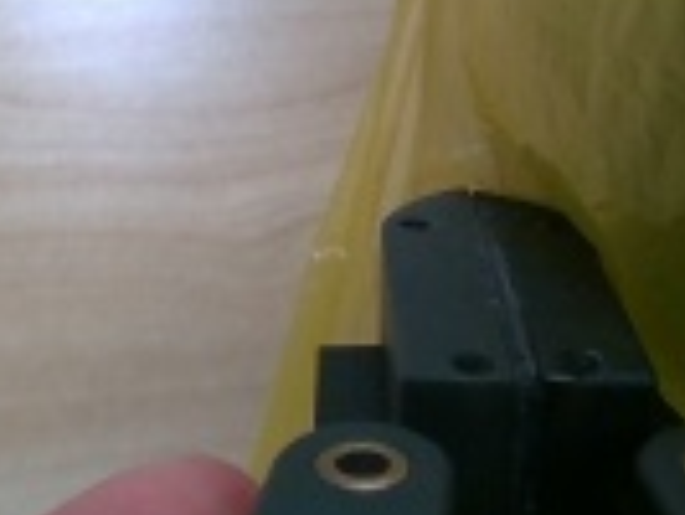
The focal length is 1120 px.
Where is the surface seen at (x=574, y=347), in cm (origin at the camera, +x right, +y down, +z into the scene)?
(1.8, 0.7, 8.7)

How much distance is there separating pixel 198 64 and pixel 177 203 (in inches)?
1.55

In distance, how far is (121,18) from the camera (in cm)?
23.7

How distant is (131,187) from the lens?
0.21m

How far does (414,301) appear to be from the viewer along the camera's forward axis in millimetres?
94

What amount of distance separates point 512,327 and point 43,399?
10.7 centimetres

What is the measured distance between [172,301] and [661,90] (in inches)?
4.41

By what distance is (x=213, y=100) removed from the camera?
227 mm

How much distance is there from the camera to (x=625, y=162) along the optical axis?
4.22 inches

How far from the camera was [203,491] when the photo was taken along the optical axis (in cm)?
8.1

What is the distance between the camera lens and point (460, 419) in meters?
0.08

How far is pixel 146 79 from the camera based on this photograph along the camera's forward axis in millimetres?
226

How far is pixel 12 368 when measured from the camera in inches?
7.04

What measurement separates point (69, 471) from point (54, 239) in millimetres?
45

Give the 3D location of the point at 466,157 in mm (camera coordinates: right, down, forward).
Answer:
(15, -12, 132)

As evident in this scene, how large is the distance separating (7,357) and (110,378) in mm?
16

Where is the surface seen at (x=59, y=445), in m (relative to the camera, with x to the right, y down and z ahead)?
(-0.043, 0.028, 0.172)
